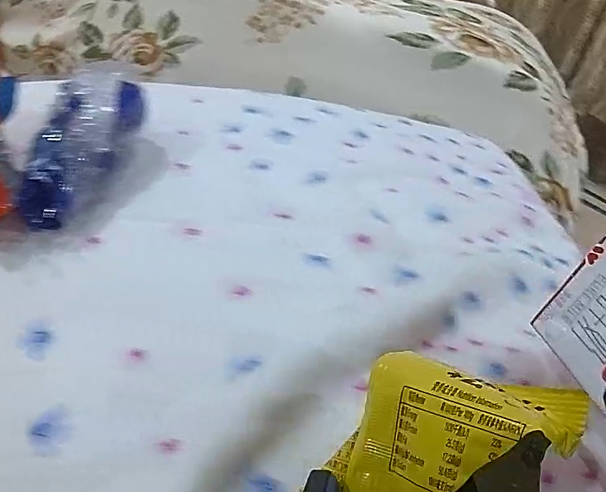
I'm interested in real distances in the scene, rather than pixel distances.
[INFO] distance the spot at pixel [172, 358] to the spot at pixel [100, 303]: 4.1 cm.
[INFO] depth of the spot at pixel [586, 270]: 16.0 cm.
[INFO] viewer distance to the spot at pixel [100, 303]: 18.9 cm.
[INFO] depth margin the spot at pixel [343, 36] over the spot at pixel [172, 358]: 69.8 cm.
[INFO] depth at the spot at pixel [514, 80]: 81.5 cm.
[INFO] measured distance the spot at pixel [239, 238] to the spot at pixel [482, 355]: 12.0 cm.
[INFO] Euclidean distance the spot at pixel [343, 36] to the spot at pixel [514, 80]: 30.8 cm.
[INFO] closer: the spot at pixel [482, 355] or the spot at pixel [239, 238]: The spot at pixel [482, 355].
